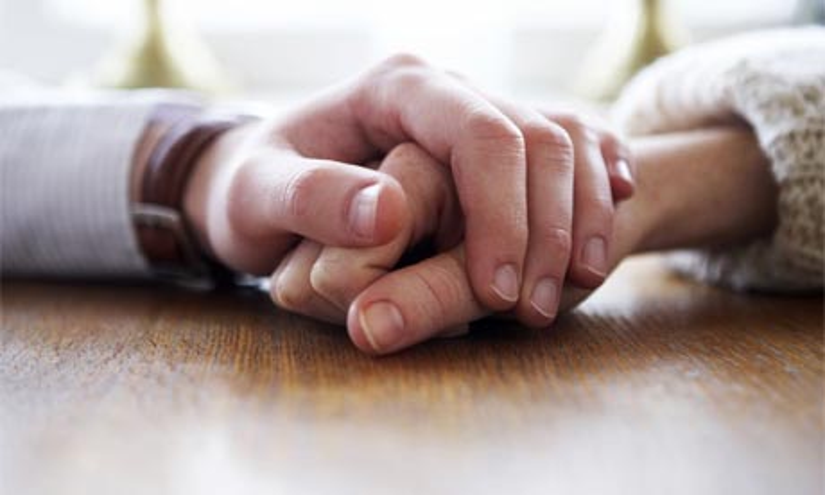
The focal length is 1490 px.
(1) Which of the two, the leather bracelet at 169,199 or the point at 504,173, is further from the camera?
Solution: The leather bracelet at 169,199, by depth.
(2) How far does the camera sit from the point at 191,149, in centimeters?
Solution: Looks like 50.8 cm.
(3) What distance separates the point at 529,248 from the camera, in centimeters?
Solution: Around 40.7 cm.
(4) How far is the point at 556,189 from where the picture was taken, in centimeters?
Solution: About 41.1 cm from the camera.
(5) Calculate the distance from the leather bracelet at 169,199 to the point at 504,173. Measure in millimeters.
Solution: Roughly 147 mm in a straight line.
